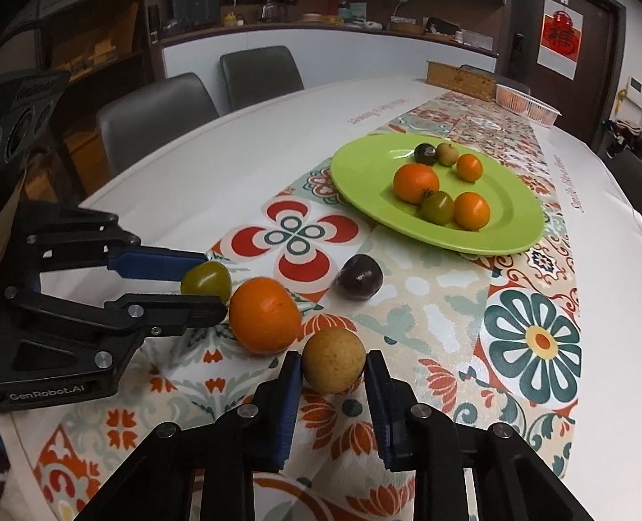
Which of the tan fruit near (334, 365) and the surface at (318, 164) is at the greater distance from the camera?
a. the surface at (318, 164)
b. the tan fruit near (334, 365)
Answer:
a
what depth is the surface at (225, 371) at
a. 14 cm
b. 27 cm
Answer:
a
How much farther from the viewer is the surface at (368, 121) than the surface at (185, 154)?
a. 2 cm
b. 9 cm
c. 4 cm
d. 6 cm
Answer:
d
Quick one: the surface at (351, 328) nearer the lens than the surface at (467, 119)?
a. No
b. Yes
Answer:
b
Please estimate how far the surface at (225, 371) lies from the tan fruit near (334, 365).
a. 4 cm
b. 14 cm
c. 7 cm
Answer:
c
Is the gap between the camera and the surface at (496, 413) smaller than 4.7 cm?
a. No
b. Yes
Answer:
a
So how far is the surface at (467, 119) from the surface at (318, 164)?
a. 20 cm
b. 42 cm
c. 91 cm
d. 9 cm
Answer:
b
